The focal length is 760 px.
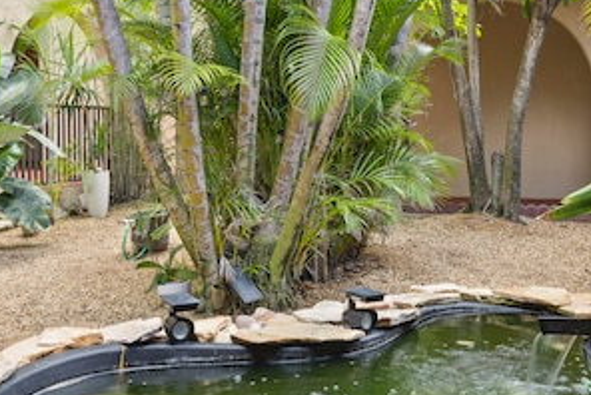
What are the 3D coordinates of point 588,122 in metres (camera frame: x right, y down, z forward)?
(4.63, -1.19, 11.99)

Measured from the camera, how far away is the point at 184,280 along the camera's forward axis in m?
4.71

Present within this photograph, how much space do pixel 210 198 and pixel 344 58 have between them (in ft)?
4.07

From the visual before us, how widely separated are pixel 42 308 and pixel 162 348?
1.60 metres

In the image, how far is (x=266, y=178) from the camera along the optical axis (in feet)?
16.5

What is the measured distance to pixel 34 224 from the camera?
6796mm

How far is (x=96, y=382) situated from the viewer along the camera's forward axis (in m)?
3.37

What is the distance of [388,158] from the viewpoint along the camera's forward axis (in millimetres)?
5699

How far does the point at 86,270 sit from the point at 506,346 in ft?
11.2

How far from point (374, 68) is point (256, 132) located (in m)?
0.86

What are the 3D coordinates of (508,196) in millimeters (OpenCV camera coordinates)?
(2545, -18, 9120)

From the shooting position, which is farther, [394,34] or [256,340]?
[394,34]

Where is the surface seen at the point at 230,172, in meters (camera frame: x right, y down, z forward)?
(-0.40, -0.16, 4.70)

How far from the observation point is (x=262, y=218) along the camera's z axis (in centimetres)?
453

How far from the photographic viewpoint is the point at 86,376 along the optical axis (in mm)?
3364

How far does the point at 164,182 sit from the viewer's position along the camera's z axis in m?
4.37

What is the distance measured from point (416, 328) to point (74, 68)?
5.77 metres

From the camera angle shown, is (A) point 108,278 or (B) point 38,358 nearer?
(B) point 38,358

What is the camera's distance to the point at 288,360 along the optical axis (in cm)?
369

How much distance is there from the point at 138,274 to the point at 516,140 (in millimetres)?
5228

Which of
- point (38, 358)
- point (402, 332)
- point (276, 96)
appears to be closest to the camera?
point (38, 358)

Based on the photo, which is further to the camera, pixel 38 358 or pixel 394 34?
pixel 394 34

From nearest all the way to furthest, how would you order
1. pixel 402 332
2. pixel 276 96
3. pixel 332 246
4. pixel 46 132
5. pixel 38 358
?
pixel 38 358 → pixel 402 332 → pixel 276 96 → pixel 332 246 → pixel 46 132
